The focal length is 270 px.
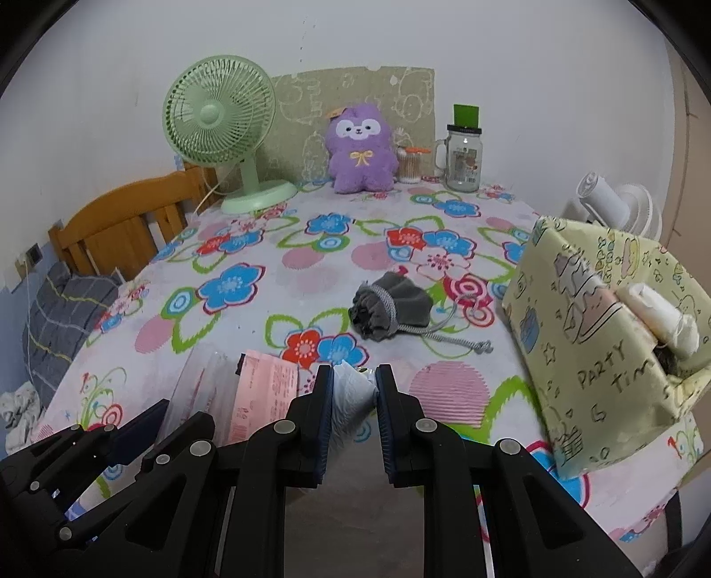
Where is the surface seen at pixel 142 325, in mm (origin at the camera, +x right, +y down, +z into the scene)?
(-253, 24, 256)

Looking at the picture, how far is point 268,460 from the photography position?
0.06 meters

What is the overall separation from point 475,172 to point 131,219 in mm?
974

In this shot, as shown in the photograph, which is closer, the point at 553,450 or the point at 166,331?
the point at 553,450

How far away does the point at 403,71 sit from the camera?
0.45 metres

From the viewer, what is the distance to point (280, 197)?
1.709 feet

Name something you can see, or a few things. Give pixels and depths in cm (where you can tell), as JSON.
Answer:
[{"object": "white roll", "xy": [662, 316]}, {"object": "grey drawstring pouch", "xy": [391, 311], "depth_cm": 19.8}, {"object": "cotton-swab cup", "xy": [411, 167], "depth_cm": 54.0}, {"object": "white tissue", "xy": [351, 391], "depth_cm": 10.8}]

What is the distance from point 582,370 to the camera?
0.11 meters

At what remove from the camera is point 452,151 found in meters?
0.47

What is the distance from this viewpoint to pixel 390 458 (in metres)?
0.07

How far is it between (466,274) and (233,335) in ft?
0.81

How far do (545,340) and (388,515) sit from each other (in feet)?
0.48

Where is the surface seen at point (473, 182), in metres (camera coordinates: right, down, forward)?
(0.247, -0.251, 0.486)

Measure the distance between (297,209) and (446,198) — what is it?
283mm

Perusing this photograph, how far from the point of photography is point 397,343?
0.709 ft

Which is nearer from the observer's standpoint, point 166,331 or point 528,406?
point 528,406

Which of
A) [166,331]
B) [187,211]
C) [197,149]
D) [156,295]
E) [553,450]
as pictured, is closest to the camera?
[553,450]

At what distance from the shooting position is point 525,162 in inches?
22.28
